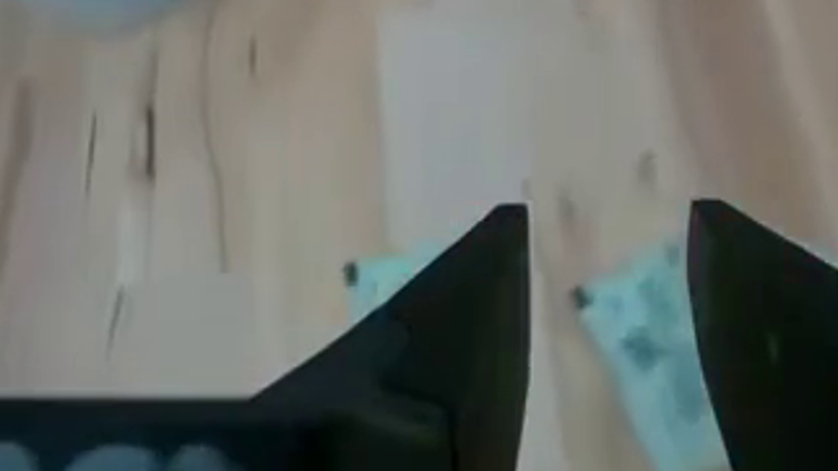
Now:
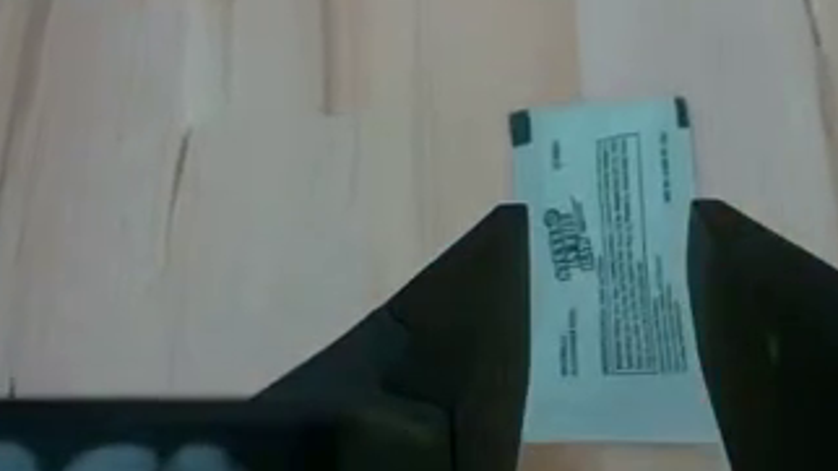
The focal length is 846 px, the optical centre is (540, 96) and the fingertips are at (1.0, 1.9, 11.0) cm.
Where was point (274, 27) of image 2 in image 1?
[183, 217]
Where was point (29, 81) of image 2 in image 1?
out of view
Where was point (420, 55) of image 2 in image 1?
[284, 231]
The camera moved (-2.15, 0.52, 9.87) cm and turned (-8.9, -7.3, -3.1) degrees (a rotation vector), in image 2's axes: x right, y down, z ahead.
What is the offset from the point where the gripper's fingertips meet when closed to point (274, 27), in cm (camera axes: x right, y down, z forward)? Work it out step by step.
Same point in image 1: (183, 217)
Lens distortion: small
With the camera's turn undone = (183, 217) rotated by (8.9, 7.3, 3.1) degrees = (304, 67)
Shift in y = 67 - 27 = 40 px
Pixels from centre = 67 - 96 = -29 px
Depth = (focal length * move down - pixels from centre * move ahead) / shift = (846 * 0.52 - (-29) * 9.87) / 40 = (439.92 - (-286.23)) / 40 = 726.15 / 40 = 18.2 cm
Right of the camera = (x - centre x) * depth / focal length = (274 - 540) * 18.2 / 846 = -5.7 cm
Down from the camera = (y - centre y) * depth / focal length = (27 - 96) * 18.2 / 846 = -1.5 cm
From the fingertips = (right, down, depth) - fingertips = (-5.7, -1.5, 18.2) - (1.0, 1.9, 11.0) = (-6.7, -3.4, 7.2) cm
Between the fingers? no
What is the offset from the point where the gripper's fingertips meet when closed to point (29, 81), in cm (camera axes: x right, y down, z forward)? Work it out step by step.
Same point in image 1: out of view, so can't triangulate
Depth by eye ≈ 18.9 cm
Right of the camera = (x - centre x) * depth / focal length = (29 - 540) * 18.9 / 846 = -11.4 cm
Down from the camera = (y - centre y) * depth / focal length = (81 - 96) * 18.9 / 846 = -0.3 cm
From the fingertips = (right, down, depth) - fingertips = (-11.4, -0.3, 18.9) - (1.0, 1.9, 11.0) = (-12.4, -2.2, 7.9) cm
Between the fingers? no
